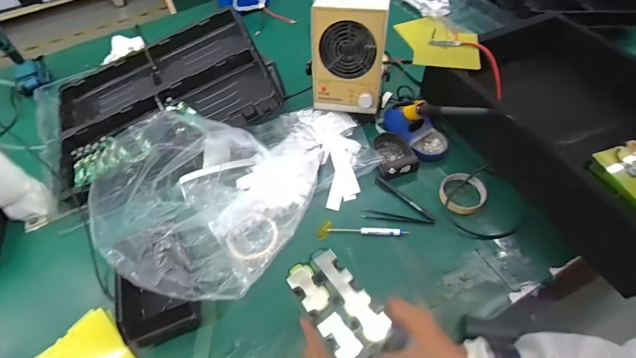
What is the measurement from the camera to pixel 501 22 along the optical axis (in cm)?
89.3

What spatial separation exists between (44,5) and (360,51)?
99.63 inches

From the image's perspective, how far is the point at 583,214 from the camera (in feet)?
1.68

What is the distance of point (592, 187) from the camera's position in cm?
49.7

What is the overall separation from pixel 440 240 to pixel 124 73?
2.612ft

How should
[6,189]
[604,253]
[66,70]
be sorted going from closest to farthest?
[604,253] < [6,189] < [66,70]

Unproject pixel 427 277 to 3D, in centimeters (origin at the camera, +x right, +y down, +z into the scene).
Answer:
(18.2, 16.4, 55.4)

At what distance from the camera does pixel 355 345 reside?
1.222 ft

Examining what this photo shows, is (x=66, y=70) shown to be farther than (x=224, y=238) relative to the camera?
Yes

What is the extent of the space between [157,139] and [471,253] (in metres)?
0.64

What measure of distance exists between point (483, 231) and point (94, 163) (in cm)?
77.4

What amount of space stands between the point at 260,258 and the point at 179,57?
556 millimetres

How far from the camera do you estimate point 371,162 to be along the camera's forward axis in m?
0.65

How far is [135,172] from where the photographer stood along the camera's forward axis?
1.878 feet

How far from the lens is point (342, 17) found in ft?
1.98

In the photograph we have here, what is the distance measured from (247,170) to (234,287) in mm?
261

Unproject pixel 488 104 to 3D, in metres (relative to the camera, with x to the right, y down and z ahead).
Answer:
(0.313, -0.137, 0.612)

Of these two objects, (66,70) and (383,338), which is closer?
(383,338)

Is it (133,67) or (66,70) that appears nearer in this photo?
(133,67)

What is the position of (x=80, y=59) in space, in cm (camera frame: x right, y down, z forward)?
(-71.1, -35.7, 99.8)

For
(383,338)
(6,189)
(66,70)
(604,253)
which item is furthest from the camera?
(66,70)

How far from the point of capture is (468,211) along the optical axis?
0.61m

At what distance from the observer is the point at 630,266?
48.2 cm
